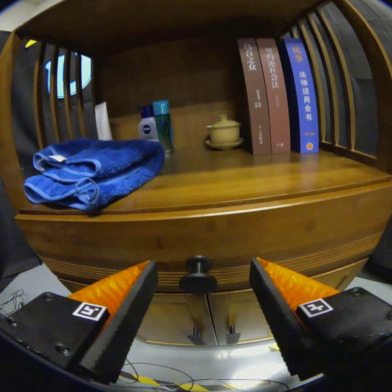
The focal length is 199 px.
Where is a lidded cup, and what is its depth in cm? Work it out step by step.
Position in the image: (224, 131)
Edges: (208, 132), (239, 132)
Size in pixels = 239 − 208 = 31 px
True size ≈ 6.7 cm
Depth = focal length × true size / size in pixels = 199 × 6.7 / 31 = 43.0 cm
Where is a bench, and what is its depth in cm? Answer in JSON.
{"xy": [246, 176], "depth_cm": 24.4}
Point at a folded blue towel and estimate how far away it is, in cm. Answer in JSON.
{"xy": [92, 172], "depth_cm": 20.6}
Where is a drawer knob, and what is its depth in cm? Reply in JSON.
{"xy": [198, 273], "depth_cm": 16.8}
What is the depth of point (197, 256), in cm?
18.4
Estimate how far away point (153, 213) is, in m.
0.182
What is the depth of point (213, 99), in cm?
46.1
